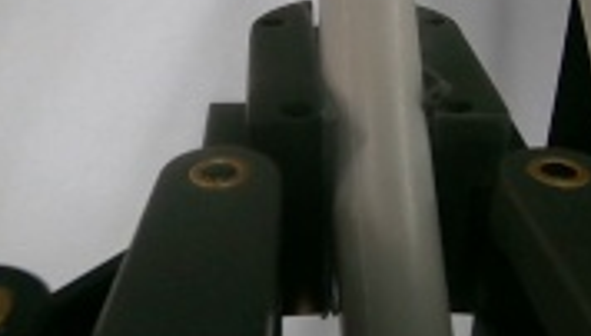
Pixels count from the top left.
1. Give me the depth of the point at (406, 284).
approx. 3.1 in
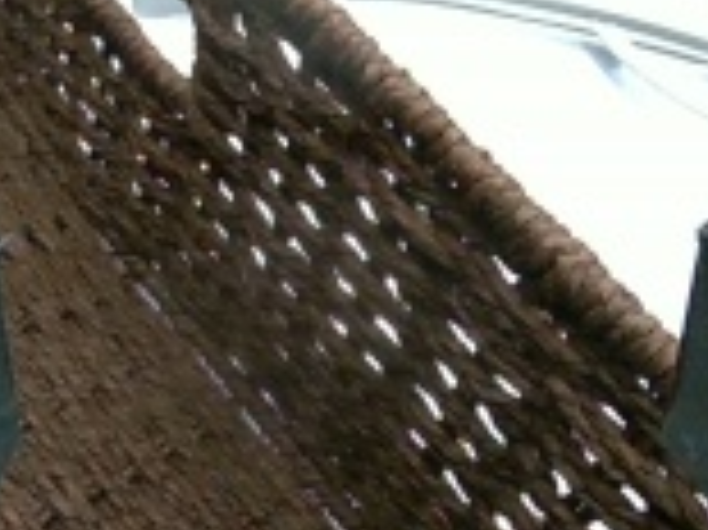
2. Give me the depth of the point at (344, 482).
approx. 8.9 in
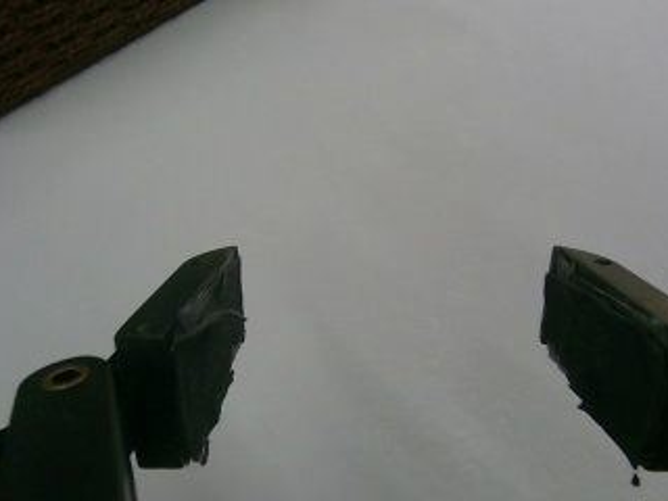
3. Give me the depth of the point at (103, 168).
approx. 9.9 in
